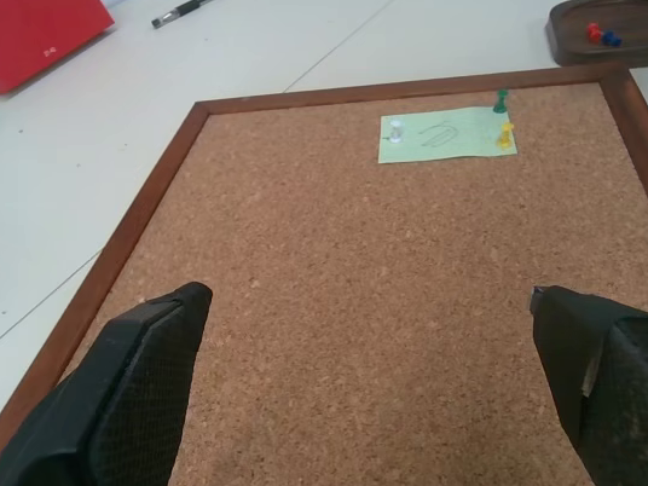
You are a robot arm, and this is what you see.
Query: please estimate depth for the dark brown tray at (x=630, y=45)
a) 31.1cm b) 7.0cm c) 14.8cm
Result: a)
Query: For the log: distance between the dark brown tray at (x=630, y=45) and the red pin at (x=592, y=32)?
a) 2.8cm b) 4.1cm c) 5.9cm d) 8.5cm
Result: a)
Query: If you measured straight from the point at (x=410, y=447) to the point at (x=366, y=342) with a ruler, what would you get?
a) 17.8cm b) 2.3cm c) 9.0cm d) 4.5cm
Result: d)
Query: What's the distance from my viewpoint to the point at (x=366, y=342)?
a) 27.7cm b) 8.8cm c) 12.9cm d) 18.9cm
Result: d)
